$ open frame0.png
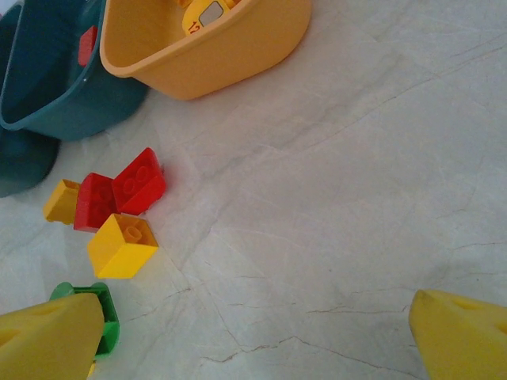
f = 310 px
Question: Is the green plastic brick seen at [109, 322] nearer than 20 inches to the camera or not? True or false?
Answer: True

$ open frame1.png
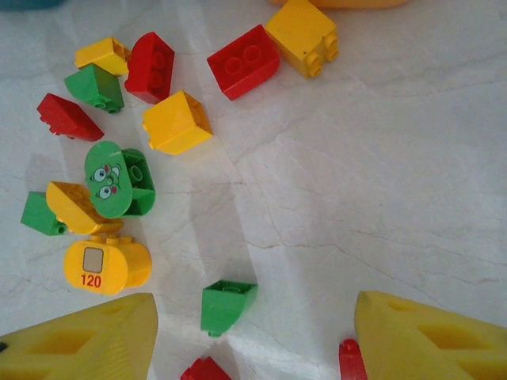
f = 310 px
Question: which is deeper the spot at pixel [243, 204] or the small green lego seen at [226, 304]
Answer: The spot at pixel [243, 204]

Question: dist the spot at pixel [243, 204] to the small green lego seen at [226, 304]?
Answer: ~2.9 inches

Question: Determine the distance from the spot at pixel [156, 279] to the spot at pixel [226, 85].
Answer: ~6.6 inches

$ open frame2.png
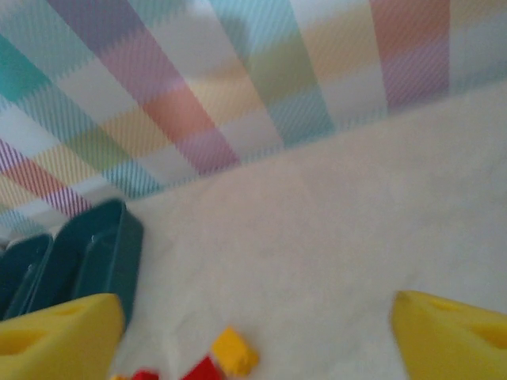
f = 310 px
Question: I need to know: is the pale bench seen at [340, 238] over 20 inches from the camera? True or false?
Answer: False

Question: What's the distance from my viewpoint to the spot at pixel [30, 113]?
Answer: ~19.4 inches

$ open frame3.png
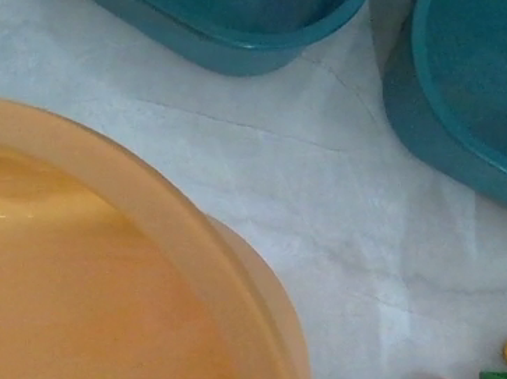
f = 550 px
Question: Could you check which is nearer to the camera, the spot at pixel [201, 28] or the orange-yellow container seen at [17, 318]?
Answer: The orange-yellow container seen at [17, 318]

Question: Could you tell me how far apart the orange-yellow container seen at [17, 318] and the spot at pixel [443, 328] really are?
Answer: ~8.2 inches

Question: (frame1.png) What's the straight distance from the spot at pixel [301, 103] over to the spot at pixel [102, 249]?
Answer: ~7.5 inches

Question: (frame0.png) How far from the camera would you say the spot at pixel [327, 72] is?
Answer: ~8.0 inches

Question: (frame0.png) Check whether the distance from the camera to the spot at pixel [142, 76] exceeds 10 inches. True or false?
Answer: False

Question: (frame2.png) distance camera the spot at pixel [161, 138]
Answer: ~20.8 inches

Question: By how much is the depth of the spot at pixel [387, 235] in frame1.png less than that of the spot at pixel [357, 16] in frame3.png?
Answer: 2.8 inches

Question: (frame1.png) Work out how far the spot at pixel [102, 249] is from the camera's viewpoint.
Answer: ~9.5 inches

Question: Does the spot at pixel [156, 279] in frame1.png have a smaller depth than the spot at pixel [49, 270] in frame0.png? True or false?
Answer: True

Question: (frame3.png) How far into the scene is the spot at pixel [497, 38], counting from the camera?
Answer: ~11.5 inches

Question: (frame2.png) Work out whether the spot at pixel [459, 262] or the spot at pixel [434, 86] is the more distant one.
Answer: The spot at pixel [434, 86]

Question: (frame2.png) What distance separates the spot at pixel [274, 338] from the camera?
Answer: ~13.8 inches

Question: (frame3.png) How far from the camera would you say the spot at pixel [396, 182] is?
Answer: ~10.7 inches

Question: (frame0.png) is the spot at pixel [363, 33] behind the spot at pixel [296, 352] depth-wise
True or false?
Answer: True

